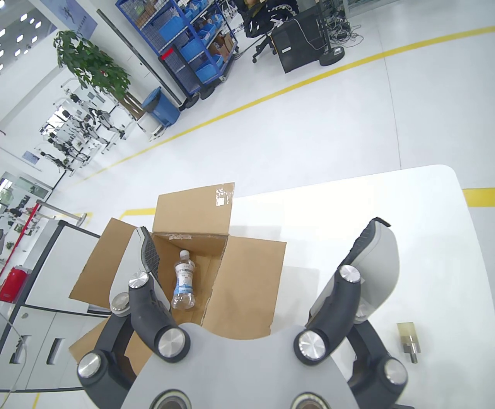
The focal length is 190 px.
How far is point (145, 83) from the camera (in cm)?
288.5
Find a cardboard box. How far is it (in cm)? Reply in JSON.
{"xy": [236, 279], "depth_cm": 33.7}
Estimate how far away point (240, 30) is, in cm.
398.5
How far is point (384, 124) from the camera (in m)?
1.189
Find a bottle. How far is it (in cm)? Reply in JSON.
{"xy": [183, 300], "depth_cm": 50.9}
